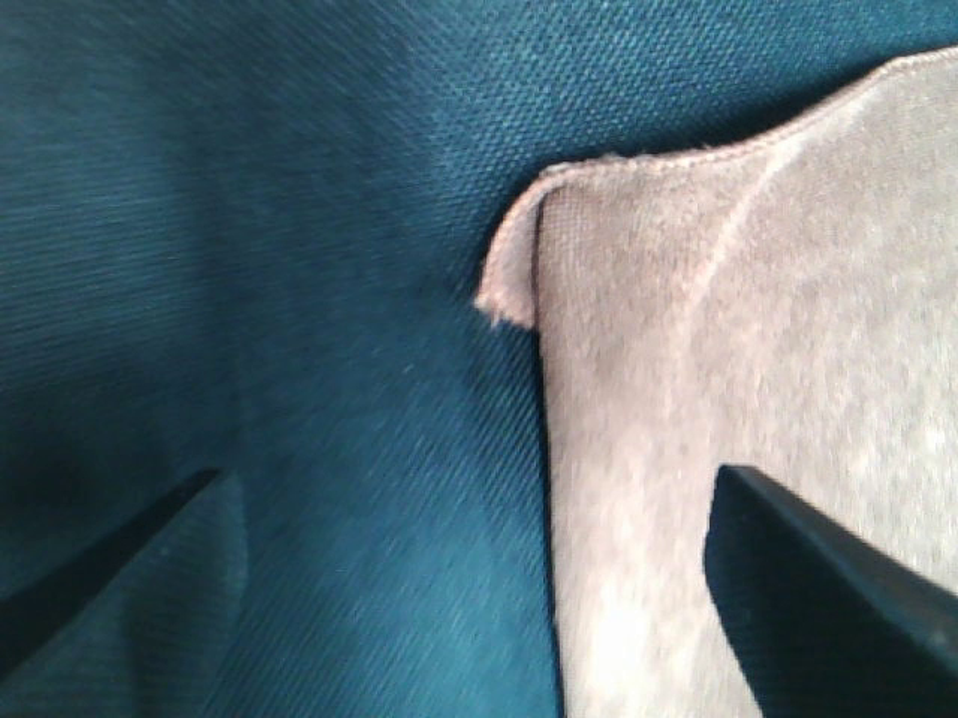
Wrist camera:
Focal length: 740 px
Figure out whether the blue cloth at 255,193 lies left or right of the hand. left
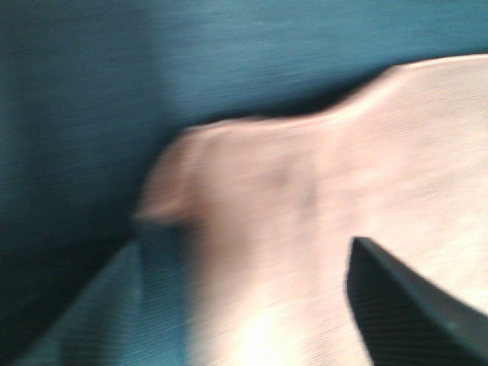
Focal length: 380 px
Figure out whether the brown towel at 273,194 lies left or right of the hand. right
